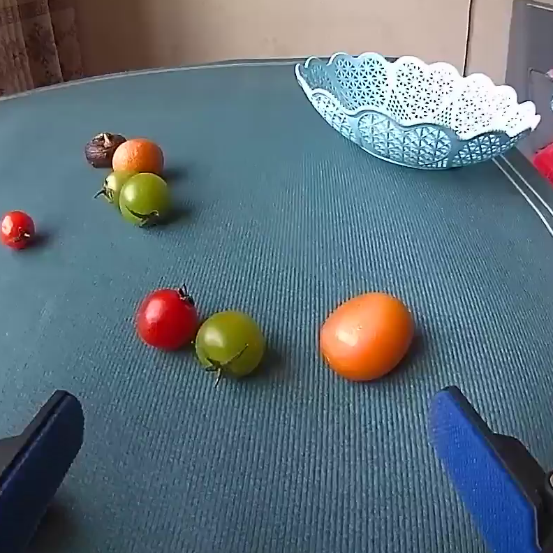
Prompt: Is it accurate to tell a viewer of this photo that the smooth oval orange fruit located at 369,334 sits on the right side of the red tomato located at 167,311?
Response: Yes

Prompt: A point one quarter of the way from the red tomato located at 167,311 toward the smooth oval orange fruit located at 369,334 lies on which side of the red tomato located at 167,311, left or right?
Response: Right

